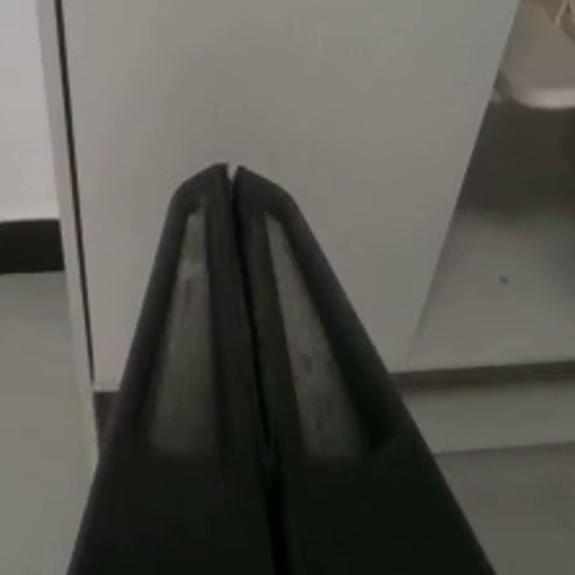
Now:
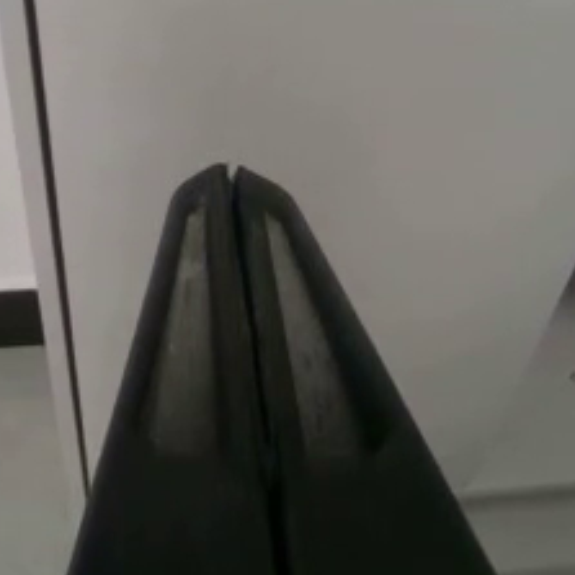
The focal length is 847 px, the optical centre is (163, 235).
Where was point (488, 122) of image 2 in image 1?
[392, 26]
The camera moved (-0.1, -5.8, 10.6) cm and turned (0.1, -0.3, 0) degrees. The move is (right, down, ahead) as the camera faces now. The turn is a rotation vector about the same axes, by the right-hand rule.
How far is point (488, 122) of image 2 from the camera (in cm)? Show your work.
Same point in image 1: (392, 26)
Lens distortion: small
With the camera's turn undone = (392, 26) rotated by (-0.1, 0.3, 0) degrees = (397, 27)
Shift in y = 27 - 122 = -95 px
Pixels from centre = 27 - 235 = -208 px
Depth = (focal length * move down - pixels from centre * move ahead) / shift = (847 * (-5.8) - (-208) * 10.6) / (-95) = (-4912.6 - (-2204.8)) / (-95) = -2707.8 / (-95) = 28.5 cm
